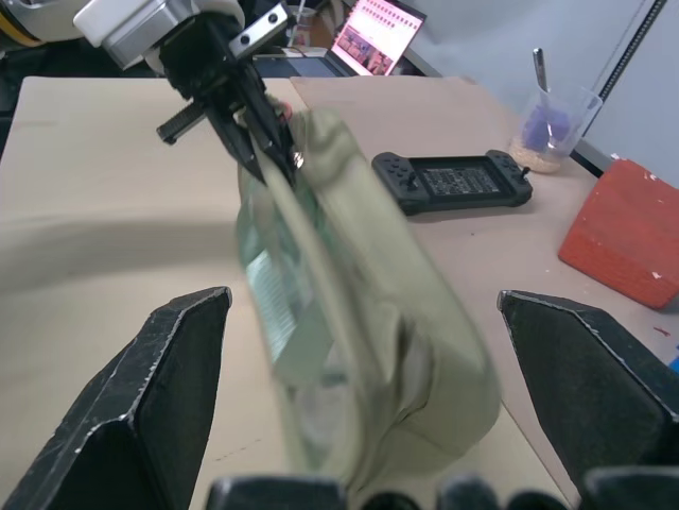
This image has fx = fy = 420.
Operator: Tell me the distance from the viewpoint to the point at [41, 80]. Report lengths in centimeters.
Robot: It's roughly 58.4 cm from the lens.
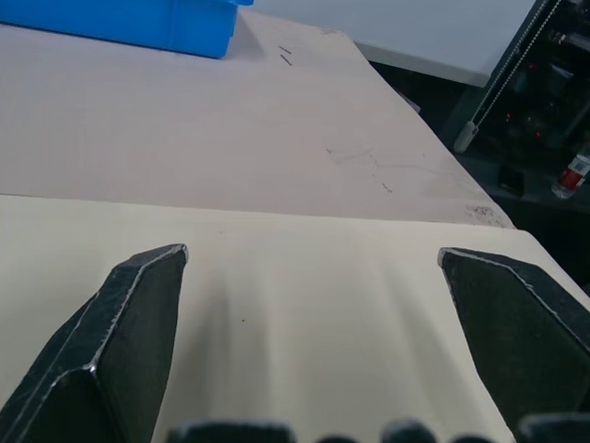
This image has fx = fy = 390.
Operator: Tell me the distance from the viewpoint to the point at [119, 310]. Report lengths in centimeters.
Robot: It's roughly 6.4 cm from the lens.
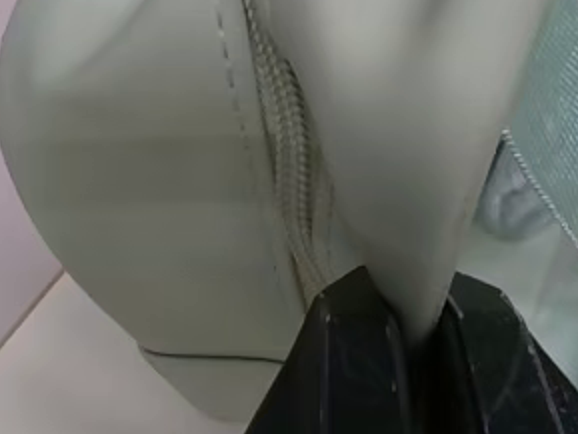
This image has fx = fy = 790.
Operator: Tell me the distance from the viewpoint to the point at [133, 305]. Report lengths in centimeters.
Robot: It's roughly 13.0 cm from the lens.
